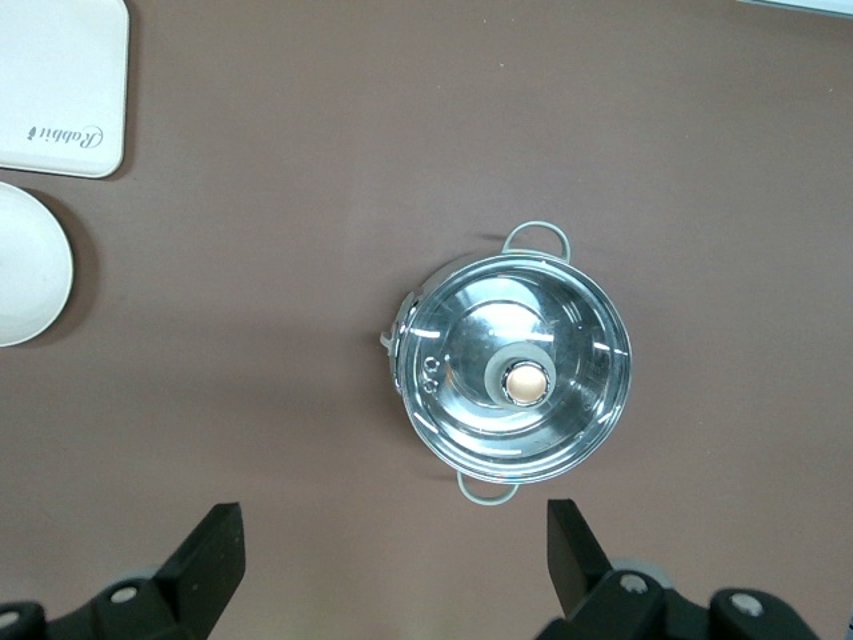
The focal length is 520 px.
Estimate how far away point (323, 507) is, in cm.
67.9
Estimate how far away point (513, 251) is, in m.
0.530
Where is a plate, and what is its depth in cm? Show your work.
Location: (27, 280)
Opposite edges: (37, 199), (37, 336)
Size in the image = 336 − 199 = 137 px
Physical size ≈ 16.6 cm
Distance = focal length × physical size ÷ size in the image = 520 × 16.6 ÷ 137 = 63.0 cm
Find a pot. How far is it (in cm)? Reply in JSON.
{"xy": [513, 378], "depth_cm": 47.8}
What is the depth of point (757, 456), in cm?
69.1
